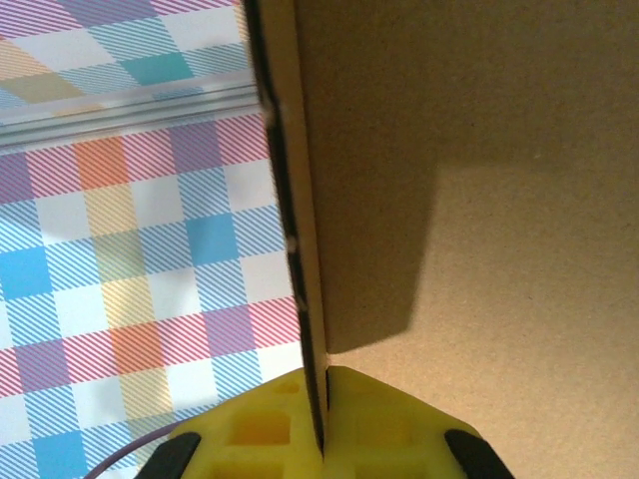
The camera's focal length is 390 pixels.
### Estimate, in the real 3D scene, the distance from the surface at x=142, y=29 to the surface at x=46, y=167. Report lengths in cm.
Estimated: 38.4 cm.

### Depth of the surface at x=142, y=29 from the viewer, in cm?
Close to 48.1 cm.

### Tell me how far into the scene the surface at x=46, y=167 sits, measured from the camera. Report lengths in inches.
It's roughly 28.0 in from the lens.

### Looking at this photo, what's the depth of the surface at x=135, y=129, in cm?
It's roughly 72.1 cm from the lens.

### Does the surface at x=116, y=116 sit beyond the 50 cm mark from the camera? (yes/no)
yes

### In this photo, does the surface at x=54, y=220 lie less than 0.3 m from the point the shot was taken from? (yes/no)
no

